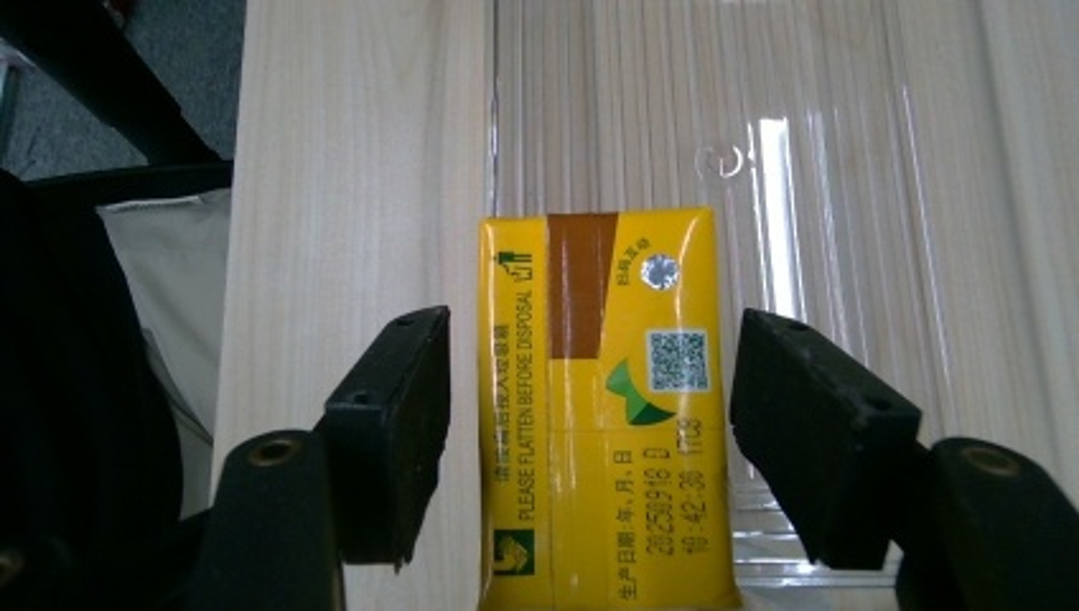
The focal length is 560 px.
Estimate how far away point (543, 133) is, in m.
0.22
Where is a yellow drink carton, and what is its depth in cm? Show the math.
Position in the image: (606, 411)
Edges: (479, 414), (723, 407)
Apparent size = sqrt((723 - 479)^2 + (414 - 407)^2) = 244 px
Real size ≈ 3.8 cm
Distance = focal length * real size / apparent size = 560 * 3.8 / 244 = 8.7 cm
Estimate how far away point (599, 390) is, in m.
0.09
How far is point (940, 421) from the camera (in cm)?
19.3
